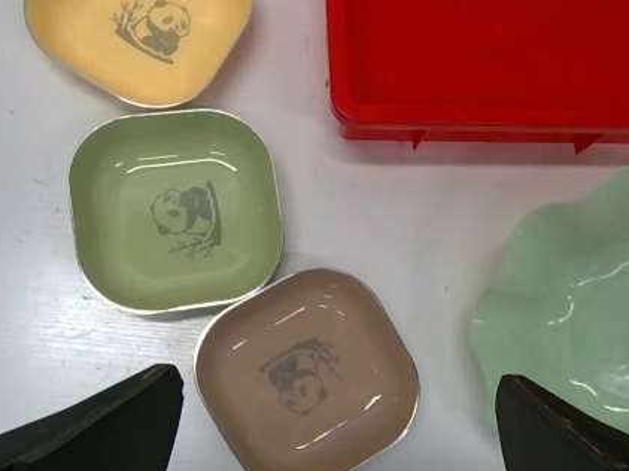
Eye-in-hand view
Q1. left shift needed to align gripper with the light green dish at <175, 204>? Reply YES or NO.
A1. YES

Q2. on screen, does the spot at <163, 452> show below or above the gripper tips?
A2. below

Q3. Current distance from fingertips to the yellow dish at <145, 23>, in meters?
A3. 0.421 meters

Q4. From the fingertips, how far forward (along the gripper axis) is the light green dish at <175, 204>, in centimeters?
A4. 26.3 centimeters

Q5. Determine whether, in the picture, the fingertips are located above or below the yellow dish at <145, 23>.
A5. below

